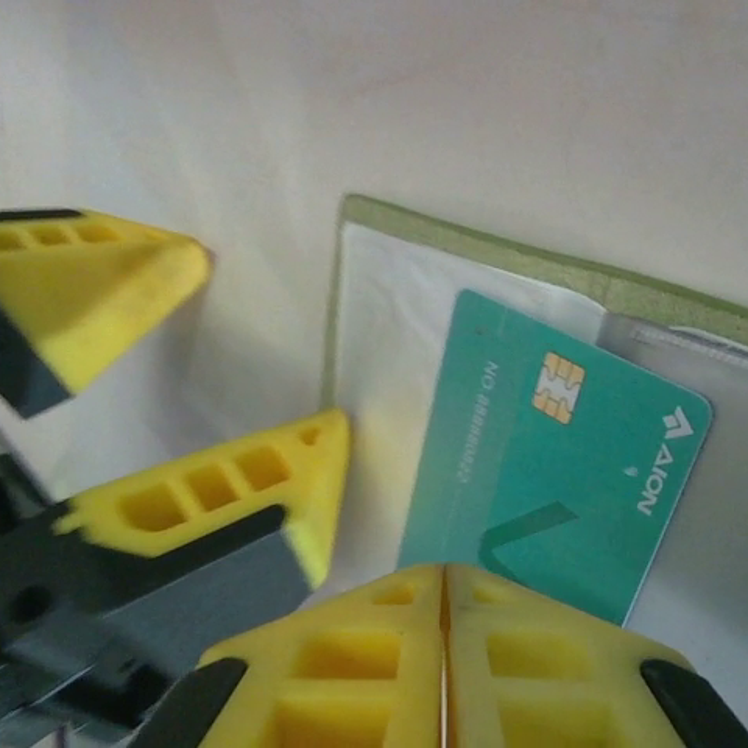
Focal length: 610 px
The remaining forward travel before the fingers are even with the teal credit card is 3 cm.
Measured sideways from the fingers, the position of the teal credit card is 2 cm to the right.
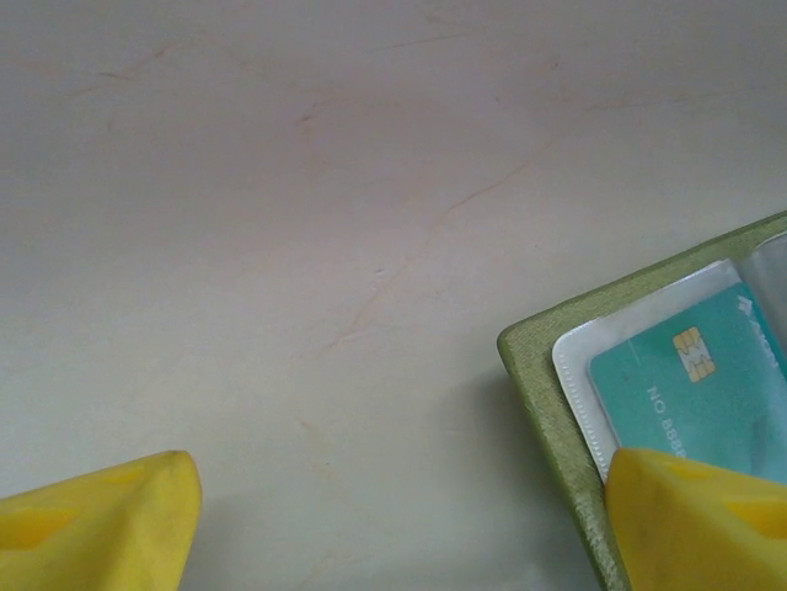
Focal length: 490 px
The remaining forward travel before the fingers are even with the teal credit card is 2 cm.
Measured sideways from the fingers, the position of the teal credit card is 7 cm to the right.
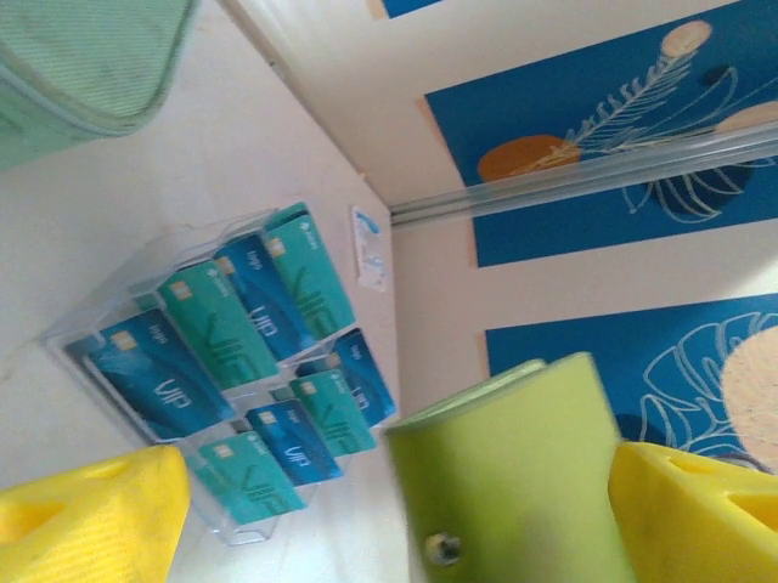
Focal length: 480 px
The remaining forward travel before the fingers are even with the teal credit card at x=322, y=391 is 20 cm.
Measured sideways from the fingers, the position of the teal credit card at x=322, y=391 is 5 cm to the left.
